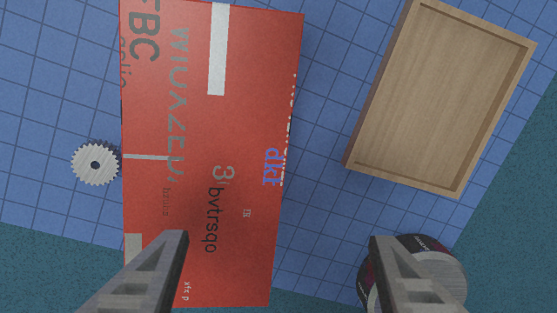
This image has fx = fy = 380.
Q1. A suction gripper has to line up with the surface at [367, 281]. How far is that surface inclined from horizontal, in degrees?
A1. 90°.

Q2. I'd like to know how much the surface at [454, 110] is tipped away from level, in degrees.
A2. 0°.

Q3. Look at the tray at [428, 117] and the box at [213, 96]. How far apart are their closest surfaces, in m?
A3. 0.059 m.

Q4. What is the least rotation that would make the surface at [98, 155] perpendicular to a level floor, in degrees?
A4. 90°.

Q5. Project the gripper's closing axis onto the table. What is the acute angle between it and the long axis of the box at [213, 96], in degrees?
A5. 85°.

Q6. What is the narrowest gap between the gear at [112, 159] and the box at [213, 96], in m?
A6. 0.019 m.

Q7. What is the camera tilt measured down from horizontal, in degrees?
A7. 69°.

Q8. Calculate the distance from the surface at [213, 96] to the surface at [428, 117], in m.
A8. 0.179 m.

